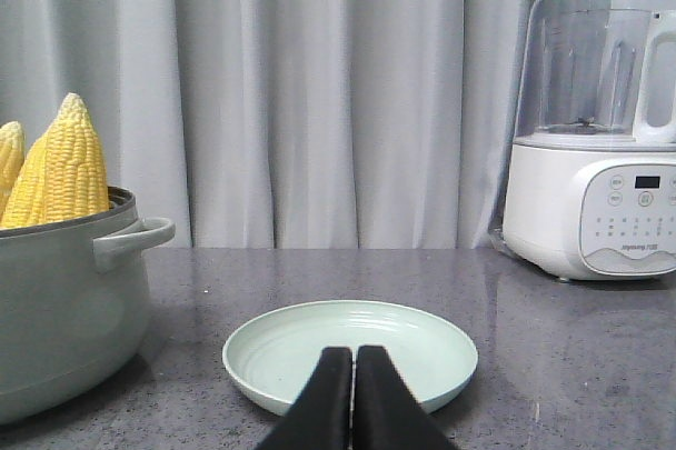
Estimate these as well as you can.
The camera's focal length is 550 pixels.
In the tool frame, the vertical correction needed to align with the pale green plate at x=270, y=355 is 7 in down.
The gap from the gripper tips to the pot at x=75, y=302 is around 12 in.
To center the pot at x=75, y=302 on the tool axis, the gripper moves 7 in left and 4 in down.
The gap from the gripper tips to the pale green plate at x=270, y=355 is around 14 in.
